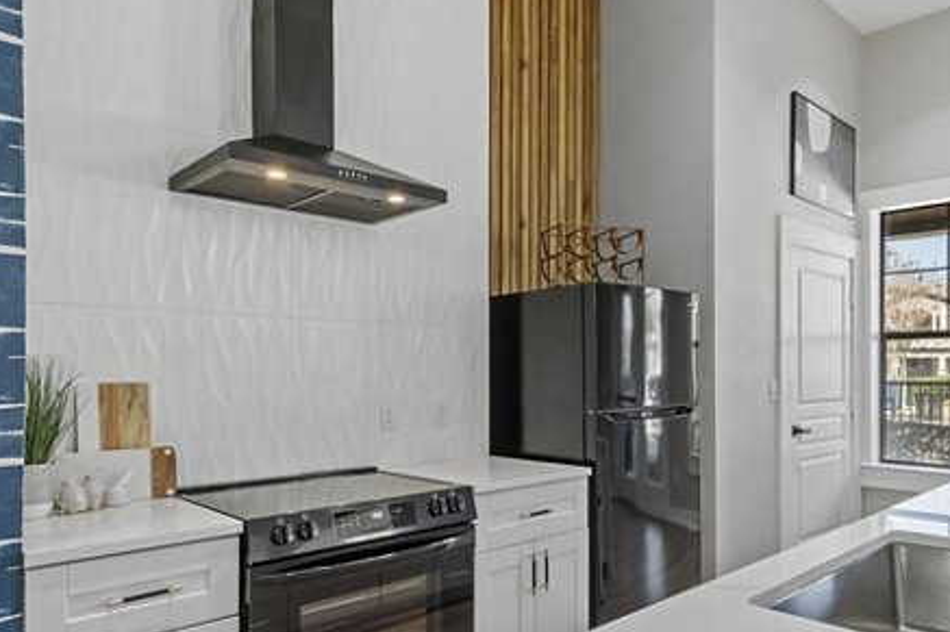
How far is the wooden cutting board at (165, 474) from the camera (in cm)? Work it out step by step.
Edge pixels: (163, 445), (165, 497)
Physical span ~ 15.8 cm
Span in the image = sqrt((165 - 163)**2 + (497 - 445)**2) = 52 px
Focal length ~ 720 px
Distance = focal length * physical span / span in the image = 720 * 15.8 / 52 = 218.8 cm
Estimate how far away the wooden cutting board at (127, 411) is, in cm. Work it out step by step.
Edge pixels: (124, 381), (124, 450)
Physical span ~ 20.2 cm
Span in the image = 450 - 381 = 69 px
Distance = focal length * physical span / span in the image = 720 * 20.2 / 69 = 210.8 cm
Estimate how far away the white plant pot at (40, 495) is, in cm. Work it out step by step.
Edge pixels: (39, 464), (39, 519)
Physical span ~ 14.3 cm
Span in the image = 519 - 464 = 55 px
Distance = focal length * physical span / span in the image = 720 * 14.3 / 55 = 187.2 cm
